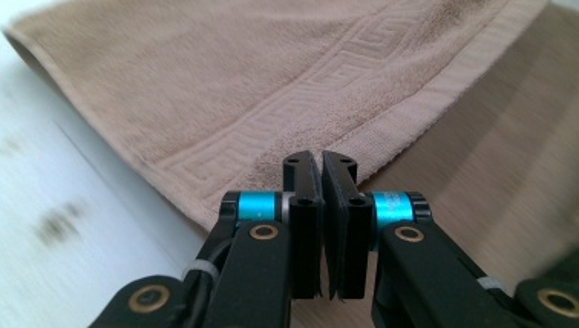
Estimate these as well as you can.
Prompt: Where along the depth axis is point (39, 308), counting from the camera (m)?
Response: It's roughly 0.139 m from the lens.

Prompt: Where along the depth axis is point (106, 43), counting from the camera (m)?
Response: It's roughly 0.234 m from the lens.

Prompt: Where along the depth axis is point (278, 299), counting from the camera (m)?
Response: It's roughly 0.054 m from the lens.

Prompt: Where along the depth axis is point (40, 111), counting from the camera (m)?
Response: It's roughly 0.213 m from the lens.

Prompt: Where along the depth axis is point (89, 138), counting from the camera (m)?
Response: It's roughly 0.199 m from the lens.

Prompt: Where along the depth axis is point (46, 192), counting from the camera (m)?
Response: It's roughly 0.176 m from the lens.

